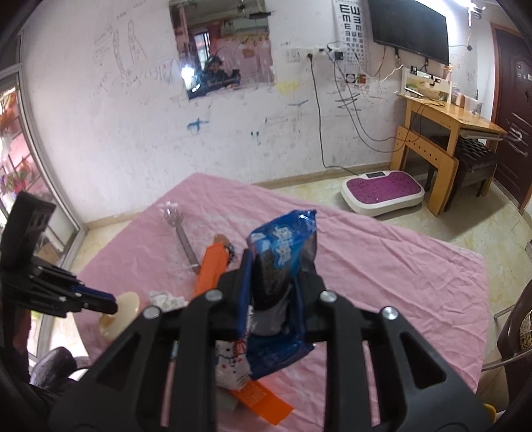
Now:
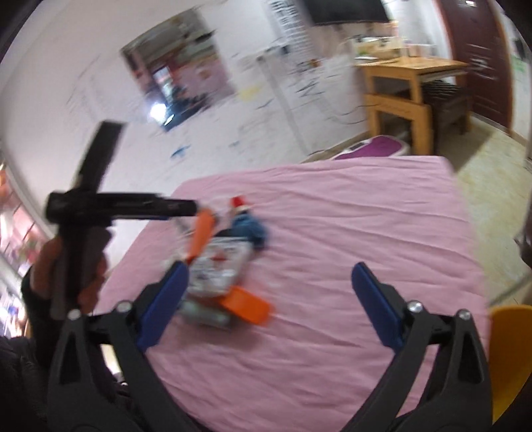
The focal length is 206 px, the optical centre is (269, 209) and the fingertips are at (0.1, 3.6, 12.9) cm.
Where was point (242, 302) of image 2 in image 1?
[261, 399]
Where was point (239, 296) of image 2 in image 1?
[257, 390]
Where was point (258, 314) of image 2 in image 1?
[278, 414]
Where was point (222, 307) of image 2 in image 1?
[233, 394]
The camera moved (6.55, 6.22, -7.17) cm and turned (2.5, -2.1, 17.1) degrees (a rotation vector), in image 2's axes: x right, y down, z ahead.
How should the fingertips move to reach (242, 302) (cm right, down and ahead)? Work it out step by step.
Same point in image 1: (261, 399)
Lens distortion: too large to triangulate
Depth by eye ≈ 17.0 cm
Right of the camera ≈ -2.4 cm
Down from the camera ≈ 8.4 cm
From the fingertips = (right, down, depth) - fingertips = (-2.4, 8.4, 17.0) - (0.1, 3.6, 12.9) = (-2.5, 4.8, 4.1) cm
If I closed now, would that point be between the fingertips? no
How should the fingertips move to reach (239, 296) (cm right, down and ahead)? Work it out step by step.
Same point in image 1: (257, 390)
Lens distortion: too large to triangulate
Depth by eye ≈ 17.6 cm
Right of the camera ≈ -2.8 cm
Down from the camera ≈ 8.0 cm
From the fingertips = (right, down, depth) - fingertips = (-2.8, 8.0, 17.6) - (0.1, 3.6, 12.9) = (-2.9, 4.4, 4.7) cm
If I closed now, would that point be between the fingertips? no
